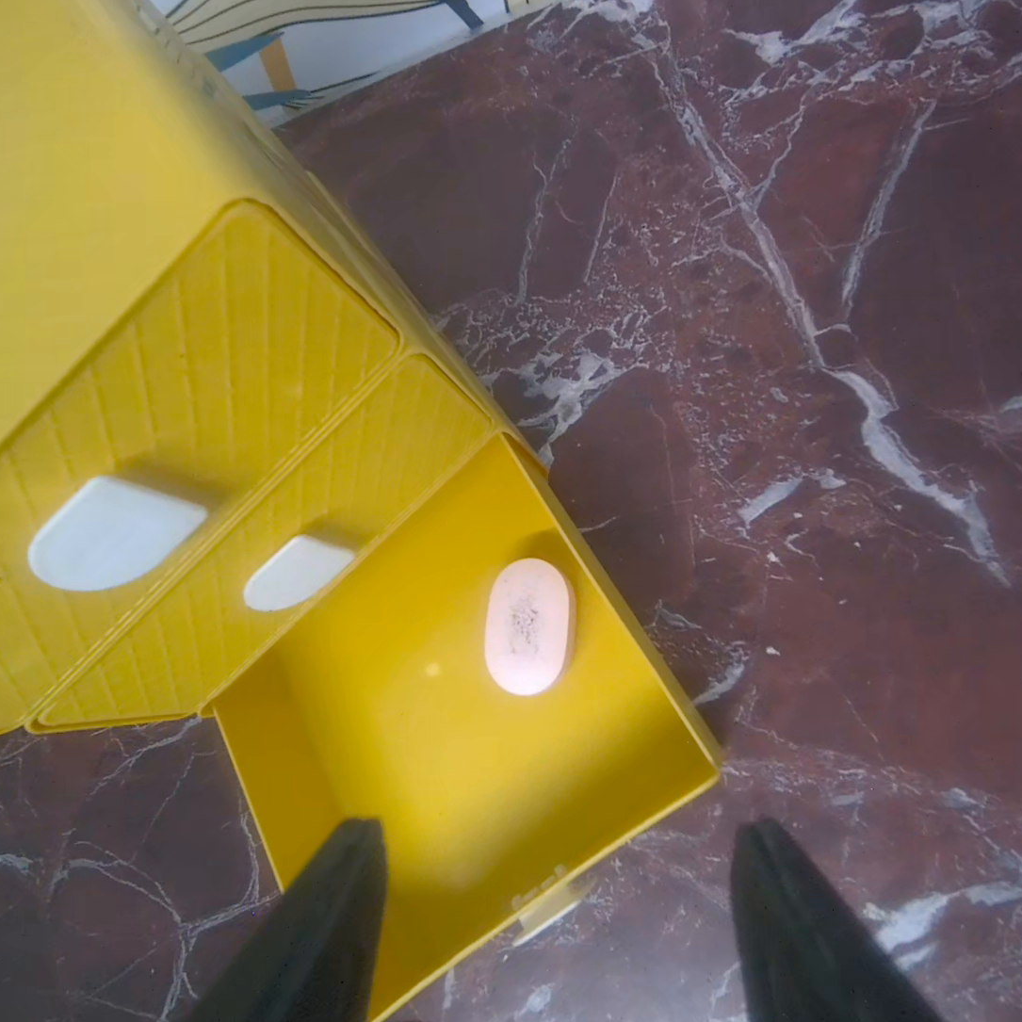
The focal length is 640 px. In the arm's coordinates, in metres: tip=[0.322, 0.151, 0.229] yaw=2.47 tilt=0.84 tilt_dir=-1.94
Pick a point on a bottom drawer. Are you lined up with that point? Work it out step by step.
Bottom drawer: pixel (370, 721)
Spot straight below the gripper: (689, 769)
Error right in the image ≈ -0.173 m
Error up in the image ≈ 0.014 m
Image right, in the arm's axes = (cos(yaw), sin(yaw)) = (cos(2.47), sin(2.47)) = (-0.783, 0.622)
Image up, in the arm's axes = (-sin(yaw), cos(yaw)) = (-0.622, -0.783)
Move = error right × image right + error up × image up = -0.173 × (-0.783, 0.622) + 0.014 × (-0.622, -0.783) = (0.127, -0.119) m
Target = tip + move = (0.322, 0.151) + (0.127, -0.119) = (0.449, 0.032) m
Distance to move = √(0.127² + (-0.119)²) = 0.174 m
Lined up (within 0.02 m)? 0.174 ≥ 0.02, so no
